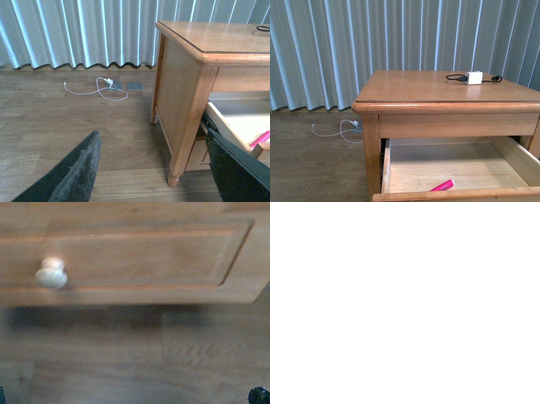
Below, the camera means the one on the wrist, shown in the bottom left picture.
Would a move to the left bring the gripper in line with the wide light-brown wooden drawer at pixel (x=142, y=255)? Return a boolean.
false

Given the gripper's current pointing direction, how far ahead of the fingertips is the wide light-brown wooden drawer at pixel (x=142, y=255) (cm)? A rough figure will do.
16 centimeters in the pointing direction.

